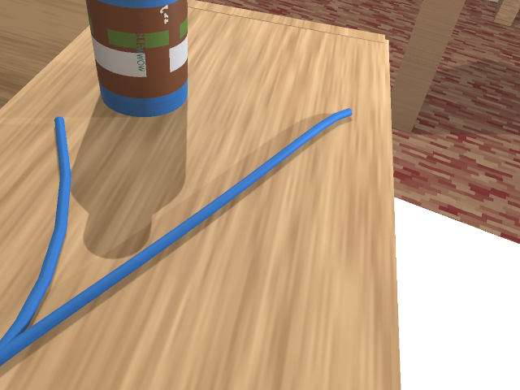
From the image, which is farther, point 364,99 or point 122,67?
point 364,99

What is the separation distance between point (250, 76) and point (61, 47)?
11.03 inches

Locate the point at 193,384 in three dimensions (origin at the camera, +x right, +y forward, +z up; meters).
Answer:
(-0.027, 0.191, -0.078)

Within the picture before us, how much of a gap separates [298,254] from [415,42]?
154.0cm

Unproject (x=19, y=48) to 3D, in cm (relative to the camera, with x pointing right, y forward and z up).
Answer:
(-28.4, 54.7, 17.3)

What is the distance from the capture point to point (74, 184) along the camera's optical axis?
264 millimetres

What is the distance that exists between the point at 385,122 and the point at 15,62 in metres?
0.463

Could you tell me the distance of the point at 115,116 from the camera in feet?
1.026

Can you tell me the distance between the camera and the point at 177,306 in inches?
8.49

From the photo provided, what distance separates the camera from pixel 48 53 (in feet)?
1.766

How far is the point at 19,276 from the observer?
218 mm

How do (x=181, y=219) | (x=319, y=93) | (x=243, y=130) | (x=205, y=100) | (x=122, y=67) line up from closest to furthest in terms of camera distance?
(x=181, y=219) < (x=122, y=67) < (x=243, y=130) < (x=205, y=100) < (x=319, y=93)

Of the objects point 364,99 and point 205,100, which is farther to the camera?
point 364,99

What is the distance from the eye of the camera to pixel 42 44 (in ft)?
1.746

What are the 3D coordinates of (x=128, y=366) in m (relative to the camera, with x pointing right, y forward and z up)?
(-0.055, 0.193, -0.072)

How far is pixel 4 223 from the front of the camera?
9.42 inches

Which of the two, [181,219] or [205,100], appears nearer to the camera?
[181,219]

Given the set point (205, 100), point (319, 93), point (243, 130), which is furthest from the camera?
point (319, 93)

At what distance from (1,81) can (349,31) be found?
443 mm

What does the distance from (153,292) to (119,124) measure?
134 millimetres

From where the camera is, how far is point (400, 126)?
180.5 cm

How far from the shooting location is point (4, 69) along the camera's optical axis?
0.578m

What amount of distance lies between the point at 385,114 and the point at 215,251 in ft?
0.603
